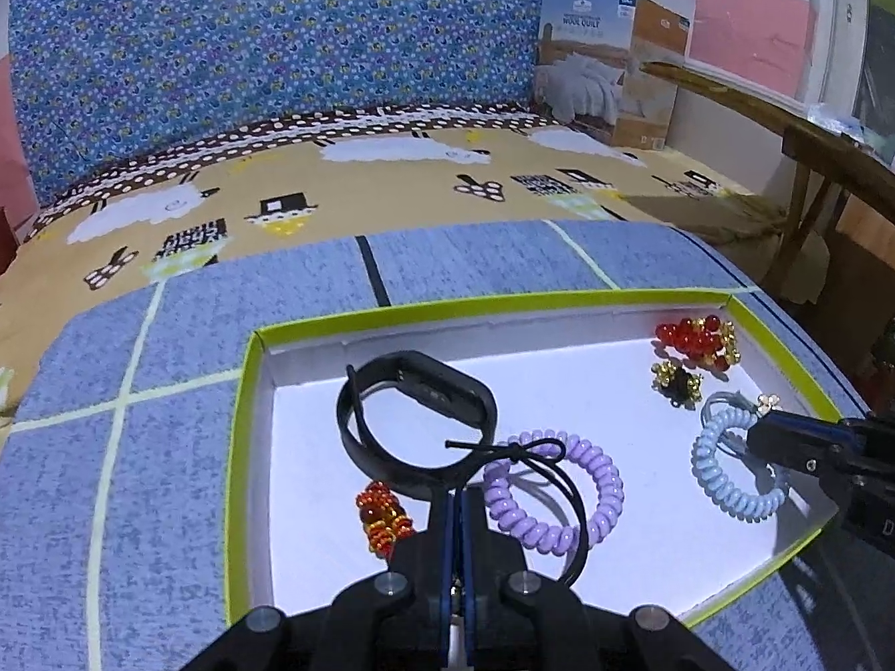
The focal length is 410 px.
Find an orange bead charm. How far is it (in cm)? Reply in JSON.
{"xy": [381, 518], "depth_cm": 13.0}
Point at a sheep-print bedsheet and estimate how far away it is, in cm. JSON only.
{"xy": [392, 176], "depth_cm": 60.9}
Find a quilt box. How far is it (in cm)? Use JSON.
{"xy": [613, 69], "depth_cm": 82.7}
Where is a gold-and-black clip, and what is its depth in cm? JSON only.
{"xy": [676, 381], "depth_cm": 18.6}
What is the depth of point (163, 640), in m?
0.097
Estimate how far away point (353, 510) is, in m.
0.143
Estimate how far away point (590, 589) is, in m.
0.126
